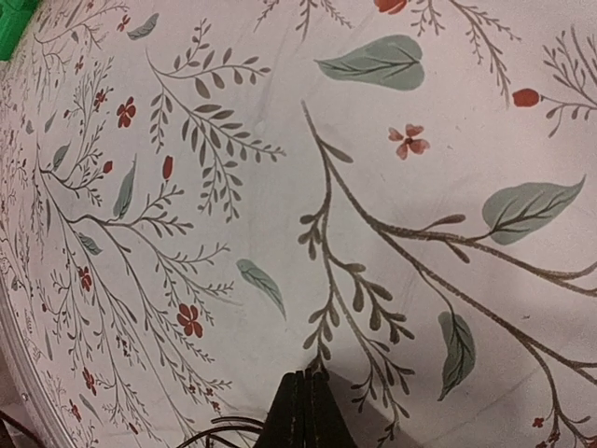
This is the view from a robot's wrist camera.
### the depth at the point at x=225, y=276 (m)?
Somewhere near 0.109 metres.

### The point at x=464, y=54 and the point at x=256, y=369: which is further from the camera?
The more distant is the point at x=256, y=369.

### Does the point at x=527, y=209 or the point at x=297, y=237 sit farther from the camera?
That's the point at x=297, y=237.

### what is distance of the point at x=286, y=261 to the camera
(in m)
The camera is 0.099 metres from the point at x=286, y=261.

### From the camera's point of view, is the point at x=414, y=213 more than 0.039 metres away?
yes

